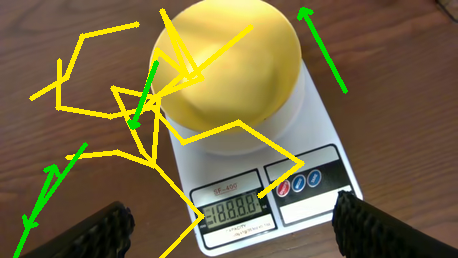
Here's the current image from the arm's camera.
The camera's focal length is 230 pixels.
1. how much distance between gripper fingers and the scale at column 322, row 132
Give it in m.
~0.148 m
